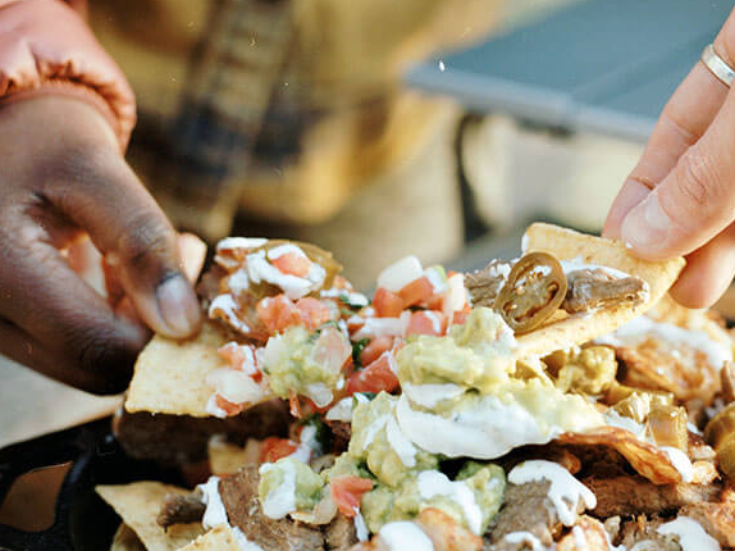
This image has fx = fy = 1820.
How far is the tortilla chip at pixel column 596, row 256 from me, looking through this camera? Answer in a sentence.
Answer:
The range from the camera to the tortilla chip at pixel column 596, row 256 is 620 mm.
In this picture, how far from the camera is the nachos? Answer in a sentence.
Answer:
From where the picture was taken, the nachos is about 545 mm away.
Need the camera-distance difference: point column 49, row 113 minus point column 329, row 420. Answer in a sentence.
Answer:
Seen from the camera, point column 49, row 113 lies further off than point column 329, row 420 by about 90 mm.
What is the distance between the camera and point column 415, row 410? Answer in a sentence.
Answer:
In this image, the depth of point column 415, row 410 is roughly 548 mm.
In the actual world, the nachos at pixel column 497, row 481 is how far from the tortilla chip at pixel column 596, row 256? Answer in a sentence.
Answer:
In the real scene, the nachos at pixel column 497, row 481 and the tortilla chip at pixel column 596, row 256 are separated by 108 mm, point to point.
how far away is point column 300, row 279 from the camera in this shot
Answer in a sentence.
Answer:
Point column 300, row 279 lies at roughly 628 mm from the camera.
